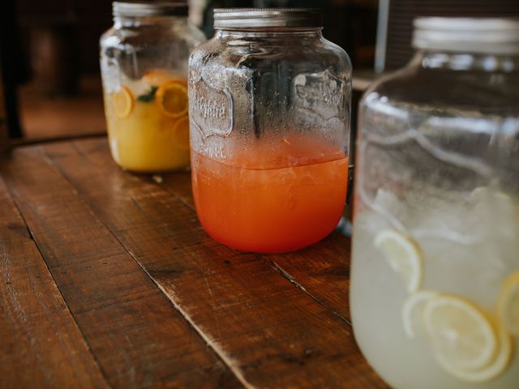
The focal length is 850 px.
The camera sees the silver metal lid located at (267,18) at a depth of 33.3 inches.
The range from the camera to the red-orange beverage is 35.0 inches.
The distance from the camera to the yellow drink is 46.5 inches.
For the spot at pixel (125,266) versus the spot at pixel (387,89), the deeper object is the spot at pixel (125,266).
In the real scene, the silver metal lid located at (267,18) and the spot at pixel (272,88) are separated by 3.1 inches, point to point.
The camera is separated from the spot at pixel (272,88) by 35.0 inches.
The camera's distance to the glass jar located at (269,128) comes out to 35.5 inches.
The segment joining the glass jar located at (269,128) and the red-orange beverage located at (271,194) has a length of 2.8 inches.
